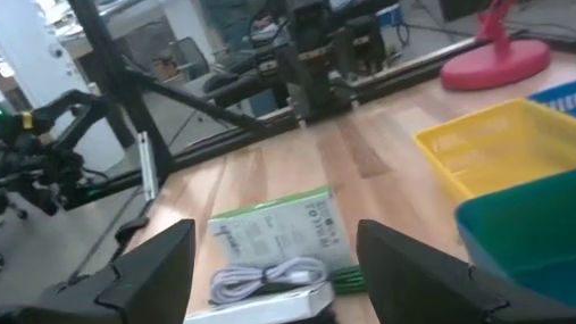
**Question:** Does the yellow basket near column 517, row 142 come after or before the image centre in a left-to-right scan? Return JSON.
**Answer:** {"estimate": "after"}

**Question:** Splitting the photo down the middle, which half would be wrong to throw away if the part of the small blue basket near column 575, row 98 is needed, left or right? Return JSON.
**Answer:** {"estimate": "right"}

